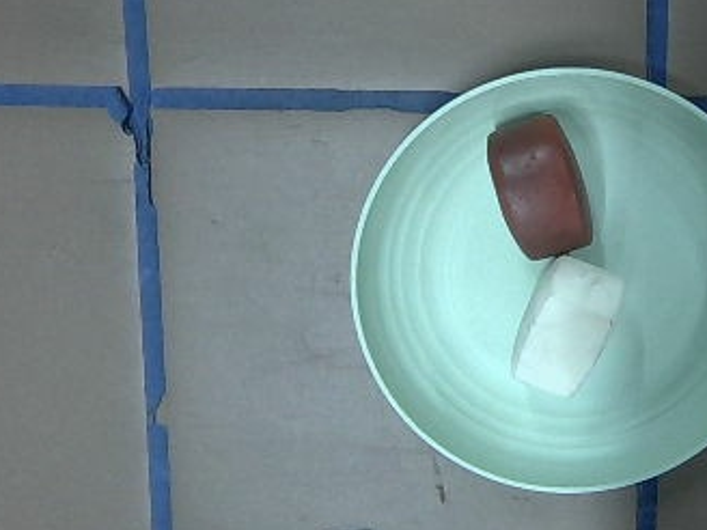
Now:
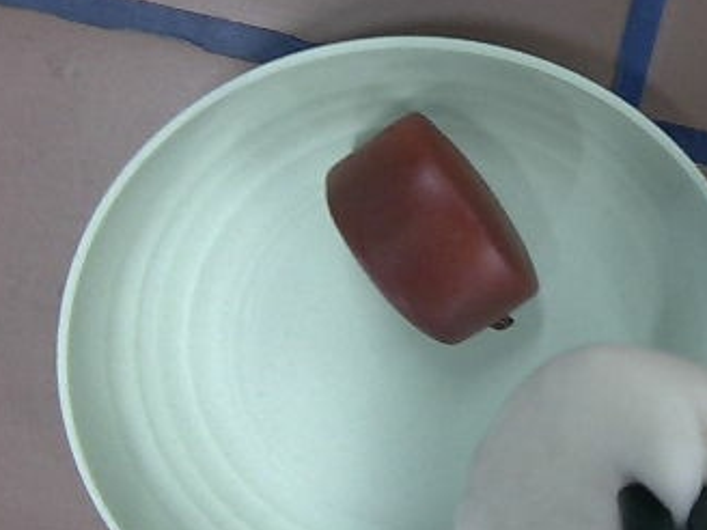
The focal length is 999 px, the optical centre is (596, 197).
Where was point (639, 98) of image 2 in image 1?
[665, 83]
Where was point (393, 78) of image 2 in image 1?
[514, 102]
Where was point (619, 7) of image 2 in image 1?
[641, 31]
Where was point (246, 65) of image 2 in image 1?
[424, 115]
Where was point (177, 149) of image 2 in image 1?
[398, 170]
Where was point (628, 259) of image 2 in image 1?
[681, 187]
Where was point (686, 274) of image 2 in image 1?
out of view
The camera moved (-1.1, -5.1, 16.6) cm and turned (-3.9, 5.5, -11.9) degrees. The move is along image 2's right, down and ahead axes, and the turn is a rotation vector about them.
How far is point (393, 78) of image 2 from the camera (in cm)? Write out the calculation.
In image 1: (514, 102)
Lens distortion: small
Corrected for the turn = (514, 102) rotated by (3.9, -5.5, 11.9) degrees = (445, 6)
Parallax in y = 6 − 78 = -72 px
Pixels from centre = 6 − 197 = -191 px
Depth = (focal length × move down − pixels from centre × move ahead) ÷ parallax = (999 × (-5.1) − (-191) × 16.6) ÷ (-72) = (-5094.9 − (-3170.6)) ÷ (-72) = -1924.3 ÷ (-72) = 26.7 cm
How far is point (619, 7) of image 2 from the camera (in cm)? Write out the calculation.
In image 1: (641, 31)
Lens distortion: small
Corrected for the turn = (641, 31) rotated by (3.9, -5.5, 11.9) degrees = (586, -36)
Parallax in y = -36 − 7 = -43 px
Pixels from centre = -36 − 197 = -233 px
Depth = (focal length × move down − pixels from centre × move ahead) ÷ parallax = (999 × (-5.1) − (-233) × 16.6) ÷ (-43) = (-5094.9 − (-3867.8)) ÷ (-43) = -1227.1 ÷ (-43) = 28.5 cm
